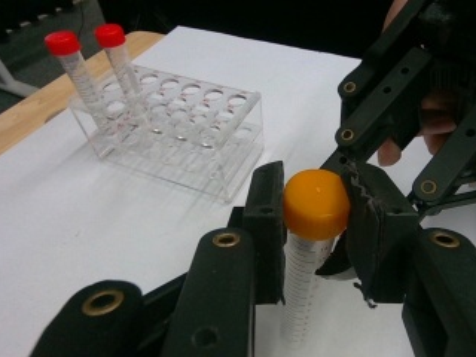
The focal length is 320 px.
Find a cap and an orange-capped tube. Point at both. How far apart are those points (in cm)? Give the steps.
Cap: at (61, 40), depth ≈ 24.6 cm
Orange-capped tube: at (314, 195), depth ≈ 8.9 cm
Difference across the image ≈ 21.1 cm
Depth difference = 24.6 − 8.9 = 15.7 cm
Distance = √(difference across the image² + depth difference²) = √(21.1² + 15.7²) = 26.3 cm
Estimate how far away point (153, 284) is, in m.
0.249
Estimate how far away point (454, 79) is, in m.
0.136
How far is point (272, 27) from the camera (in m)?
1.039
